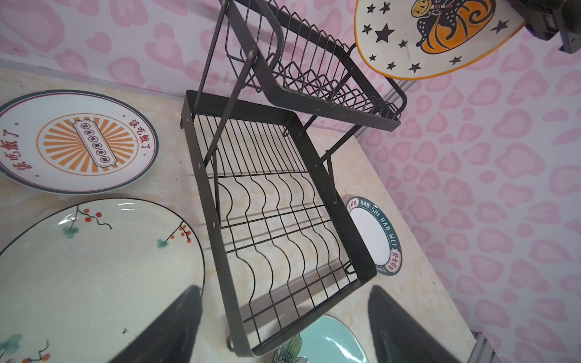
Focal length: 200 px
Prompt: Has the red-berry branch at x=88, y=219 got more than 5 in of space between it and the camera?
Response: Yes

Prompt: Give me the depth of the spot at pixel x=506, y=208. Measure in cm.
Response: Roughly 56.2 cm.

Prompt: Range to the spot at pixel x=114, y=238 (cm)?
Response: 26.2 cm.

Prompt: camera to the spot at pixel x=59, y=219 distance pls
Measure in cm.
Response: Roughly 23.7 cm from the viewpoint.

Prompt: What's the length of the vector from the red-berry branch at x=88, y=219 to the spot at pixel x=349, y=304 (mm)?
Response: They're about 449 mm apart.

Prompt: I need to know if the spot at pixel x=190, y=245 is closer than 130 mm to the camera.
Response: No

